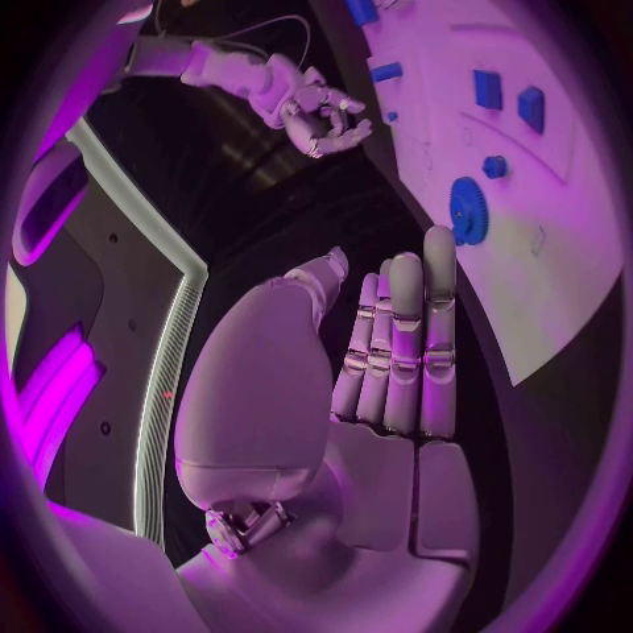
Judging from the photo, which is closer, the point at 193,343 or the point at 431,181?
the point at 431,181

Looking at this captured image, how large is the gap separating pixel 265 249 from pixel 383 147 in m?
0.981

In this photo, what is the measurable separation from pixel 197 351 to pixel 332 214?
1.223m

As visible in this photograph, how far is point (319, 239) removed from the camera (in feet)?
3.194

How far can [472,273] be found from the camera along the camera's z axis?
0.181 metres

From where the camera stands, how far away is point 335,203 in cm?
102.6

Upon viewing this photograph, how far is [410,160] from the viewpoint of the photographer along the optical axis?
0.820 ft

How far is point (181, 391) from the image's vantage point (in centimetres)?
107.6

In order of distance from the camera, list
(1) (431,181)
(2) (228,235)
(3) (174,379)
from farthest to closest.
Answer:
1. (2) (228,235)
2. (3) (174,379)
3. (1) (431,181)

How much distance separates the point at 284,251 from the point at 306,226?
0.189 metres

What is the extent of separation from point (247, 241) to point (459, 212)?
1.477m

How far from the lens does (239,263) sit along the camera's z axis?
51.04 inches

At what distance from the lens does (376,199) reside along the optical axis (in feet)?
2.941

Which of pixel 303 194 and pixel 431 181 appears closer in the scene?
pixel 431 181

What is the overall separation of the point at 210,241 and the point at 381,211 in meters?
1.599

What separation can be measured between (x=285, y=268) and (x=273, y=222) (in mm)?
463

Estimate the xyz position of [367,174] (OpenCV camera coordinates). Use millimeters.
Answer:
(311, -748, 1006)

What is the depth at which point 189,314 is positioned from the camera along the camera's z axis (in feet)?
4.399

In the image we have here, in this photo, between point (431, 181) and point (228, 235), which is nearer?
point (431, 181)

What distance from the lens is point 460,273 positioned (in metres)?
0.229

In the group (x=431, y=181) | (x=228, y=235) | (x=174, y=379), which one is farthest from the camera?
(x=228, y=235)

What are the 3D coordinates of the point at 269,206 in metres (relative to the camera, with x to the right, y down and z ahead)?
(-0.427, -0.765, 1.392)

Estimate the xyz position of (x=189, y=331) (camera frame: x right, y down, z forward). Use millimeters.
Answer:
(-1122, 96, 1306)
